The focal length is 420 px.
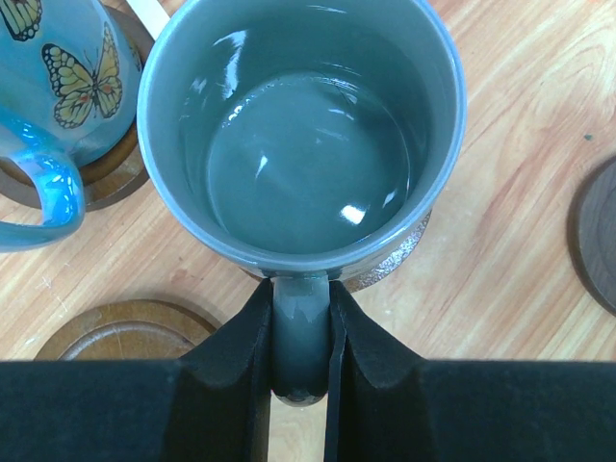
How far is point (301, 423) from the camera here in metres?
0.196

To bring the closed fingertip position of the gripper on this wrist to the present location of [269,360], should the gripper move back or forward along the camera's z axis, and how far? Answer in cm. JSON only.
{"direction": "back", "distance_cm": 7.3}

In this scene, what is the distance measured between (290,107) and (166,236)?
89 millimetres

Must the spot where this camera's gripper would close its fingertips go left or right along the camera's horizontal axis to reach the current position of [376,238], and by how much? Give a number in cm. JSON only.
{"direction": "right", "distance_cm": 1.8}

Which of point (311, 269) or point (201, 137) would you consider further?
point (201, 137)

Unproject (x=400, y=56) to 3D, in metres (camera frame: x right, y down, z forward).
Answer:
(0.030, -0.056, 0.133)

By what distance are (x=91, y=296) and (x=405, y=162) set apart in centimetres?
16.5

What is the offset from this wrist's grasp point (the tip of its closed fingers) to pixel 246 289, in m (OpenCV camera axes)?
(-0.030, 0.009, 0.055)

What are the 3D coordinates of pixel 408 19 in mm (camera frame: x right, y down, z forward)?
(29, -61, 120)

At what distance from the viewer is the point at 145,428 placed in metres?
0.031

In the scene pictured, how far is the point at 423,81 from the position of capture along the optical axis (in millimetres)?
130

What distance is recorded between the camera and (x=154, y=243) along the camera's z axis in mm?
209

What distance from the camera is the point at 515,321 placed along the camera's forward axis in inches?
7.72

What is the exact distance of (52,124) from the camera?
159mm

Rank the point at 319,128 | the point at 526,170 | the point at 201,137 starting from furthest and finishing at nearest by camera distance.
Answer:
the point at 526,170
the point at 319,128
the point at 201,137

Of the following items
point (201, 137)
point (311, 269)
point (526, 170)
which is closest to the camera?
point (311, 269)

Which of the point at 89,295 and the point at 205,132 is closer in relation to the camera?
the point at 205,132

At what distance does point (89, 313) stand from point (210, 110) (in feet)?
0.377

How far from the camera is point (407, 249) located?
0.651 feet

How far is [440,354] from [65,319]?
0.186 m

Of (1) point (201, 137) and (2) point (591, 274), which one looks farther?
(2) point (591, 274)

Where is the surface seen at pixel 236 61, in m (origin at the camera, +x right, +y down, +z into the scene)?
(-0.026, -0.062, 0.152)

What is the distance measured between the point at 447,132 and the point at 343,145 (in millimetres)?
70

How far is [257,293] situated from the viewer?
0.123m

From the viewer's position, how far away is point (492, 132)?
0.678ft

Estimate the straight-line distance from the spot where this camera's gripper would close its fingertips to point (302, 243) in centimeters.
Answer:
3.4

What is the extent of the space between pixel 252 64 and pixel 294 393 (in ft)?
0.393
